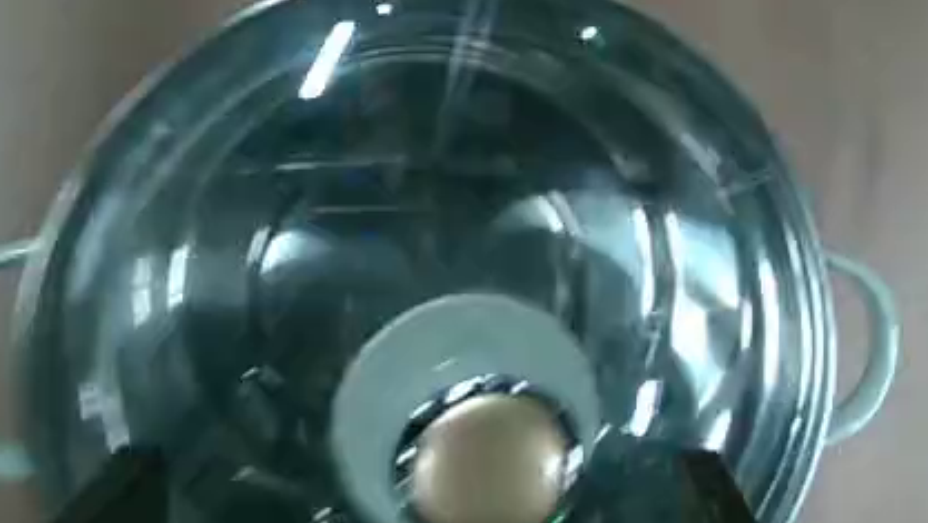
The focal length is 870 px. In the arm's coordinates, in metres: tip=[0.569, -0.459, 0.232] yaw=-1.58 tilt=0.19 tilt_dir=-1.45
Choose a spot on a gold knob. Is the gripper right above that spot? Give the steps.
Gold knob: at (481, 464)
Going straight down, the gripper lands at: (400, 375)
Offset right in the picture ≈ 0.017 m
Offset up in the picture ≈ -0.018 m
Picture right, in the arm's axes = (cos(yaw), sin(yaw)) = (cos(-1.58), sin(-1.58)) = (-0.009, -1.000)
Picture up, in the arm's axes = (-sin(yaw), cos(yaw)) = (1.000, -0.009)
Move = offset right × picture right + offset up × picture up = 0.017 × (-0.009, -1.000) + (-0.018) × (1.000, -0.009) = (-0.018, -0.017) m
New position = tip + move = (0.569, -0.459) + (-0.018, -0.017) = (0.551, -0.476) m
Length of the move = √((-0.018)² + (-0.017)²) = 0.025 m
Lined up (within 0.02 m)? 0.025 ≥ 0.02, so no
